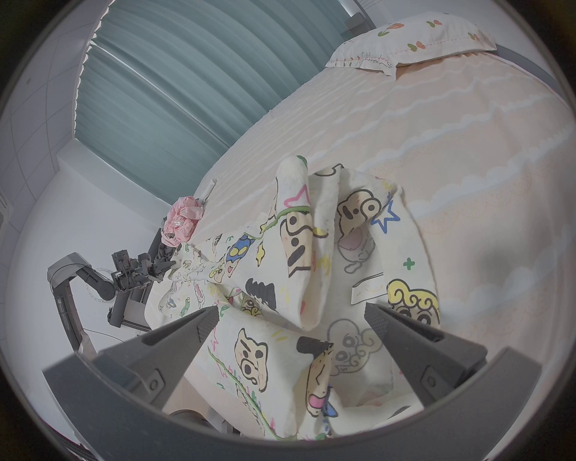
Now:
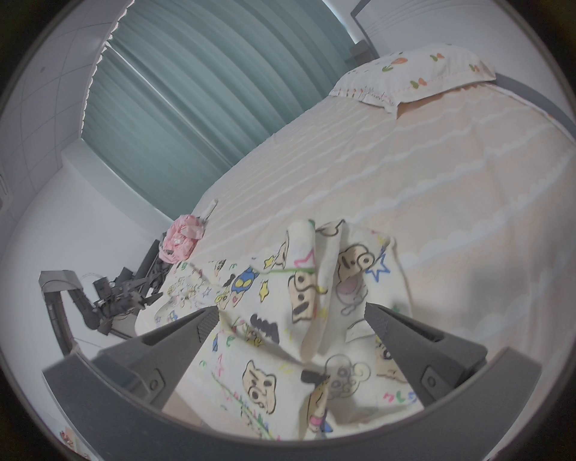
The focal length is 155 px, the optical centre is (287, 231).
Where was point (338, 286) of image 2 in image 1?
[340, 241]
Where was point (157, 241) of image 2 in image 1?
[160, 229]
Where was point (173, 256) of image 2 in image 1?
[174, 239]
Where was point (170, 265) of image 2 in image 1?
[173, 248]
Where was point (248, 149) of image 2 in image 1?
[245, 129]
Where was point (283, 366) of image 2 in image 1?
[277, 333]
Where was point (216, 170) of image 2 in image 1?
[214, 153]
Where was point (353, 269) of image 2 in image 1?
[356, 219]
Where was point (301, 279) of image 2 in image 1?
[293, 220]
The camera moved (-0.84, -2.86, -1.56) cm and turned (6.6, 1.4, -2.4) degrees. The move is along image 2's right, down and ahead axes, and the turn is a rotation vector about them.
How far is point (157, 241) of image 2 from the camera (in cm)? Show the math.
Match in image 1: (160, 229)
Lens distortion: too large to triangulate
Depth by eye ≈ 209.3 cm
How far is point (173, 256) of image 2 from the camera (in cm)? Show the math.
Match in image 1: (174, 239)
Lens distortion: too large to triangulate
Depth by eye ≈ 61.4 cm
